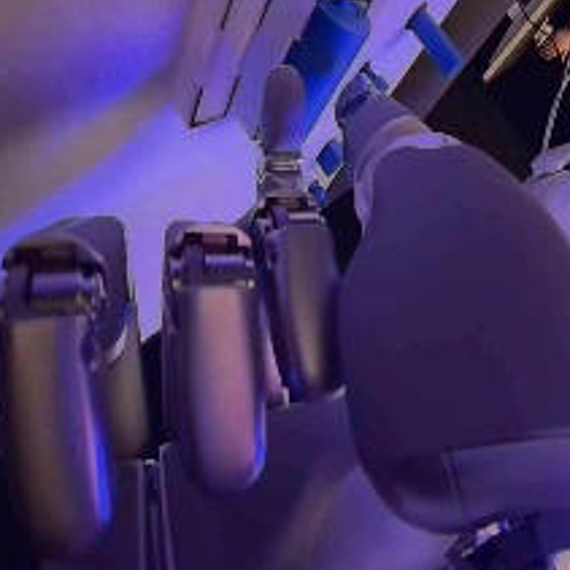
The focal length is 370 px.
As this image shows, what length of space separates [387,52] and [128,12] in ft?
0.636

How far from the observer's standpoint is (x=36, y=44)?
7.2cm

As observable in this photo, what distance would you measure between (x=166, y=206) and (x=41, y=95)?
0.103 m

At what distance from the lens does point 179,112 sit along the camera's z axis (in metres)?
0.127

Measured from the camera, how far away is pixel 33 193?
0.109 m

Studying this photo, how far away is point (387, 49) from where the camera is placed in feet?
0.714

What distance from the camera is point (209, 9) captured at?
0.312 ft

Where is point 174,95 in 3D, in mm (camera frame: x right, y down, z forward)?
(-42, -53, 123)

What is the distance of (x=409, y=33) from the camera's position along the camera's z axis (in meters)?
0.222

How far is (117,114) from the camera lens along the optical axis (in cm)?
11.2

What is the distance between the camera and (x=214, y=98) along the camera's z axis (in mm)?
124

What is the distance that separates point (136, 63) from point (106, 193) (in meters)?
0.055

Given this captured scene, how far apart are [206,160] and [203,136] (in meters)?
0.020

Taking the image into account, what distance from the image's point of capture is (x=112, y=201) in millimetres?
149

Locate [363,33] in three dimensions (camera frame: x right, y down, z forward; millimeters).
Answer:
(28, -74, 119)

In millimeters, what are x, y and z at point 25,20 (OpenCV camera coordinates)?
(-64, -45, 66)
